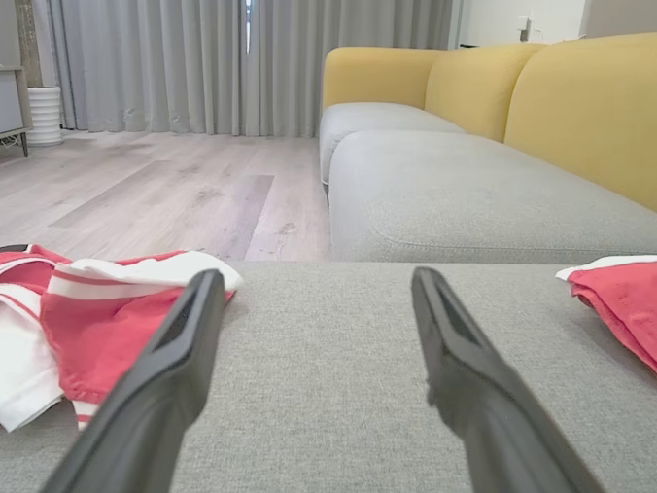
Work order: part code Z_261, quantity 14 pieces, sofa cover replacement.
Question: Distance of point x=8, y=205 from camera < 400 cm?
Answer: yes

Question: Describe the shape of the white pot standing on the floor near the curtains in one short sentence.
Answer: It is roughly cylindrical with horizontal ridges around it.

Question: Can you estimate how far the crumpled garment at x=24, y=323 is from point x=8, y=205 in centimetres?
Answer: 190 cm

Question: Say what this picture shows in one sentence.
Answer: Two gripper fingers reach over a grey cushioned surface with red and white cloth items on the left and right, with a yellow-backed sofa, a pale floor and grey curtains beyond.

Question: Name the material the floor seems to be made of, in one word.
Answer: Wood

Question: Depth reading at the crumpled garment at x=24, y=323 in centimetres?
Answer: 27 cm

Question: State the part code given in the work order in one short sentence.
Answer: The part code is Z_261.

